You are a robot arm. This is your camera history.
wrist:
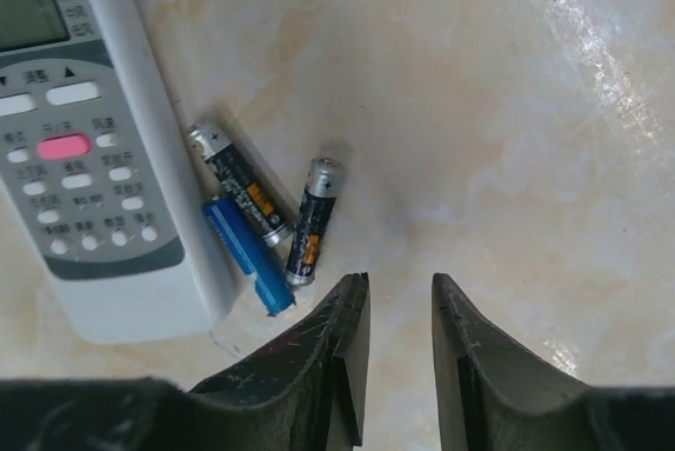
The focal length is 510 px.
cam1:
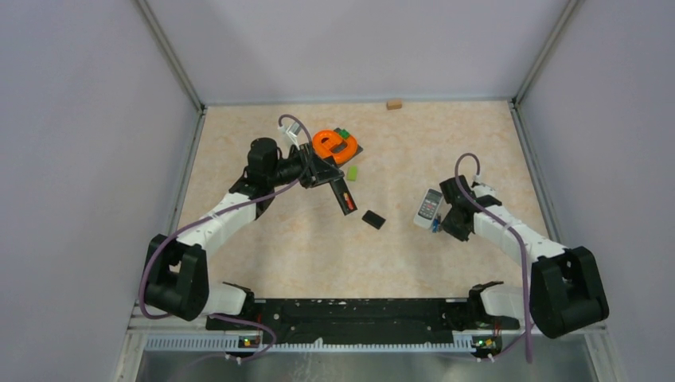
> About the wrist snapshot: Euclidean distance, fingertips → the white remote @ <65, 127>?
About 10 centimeters
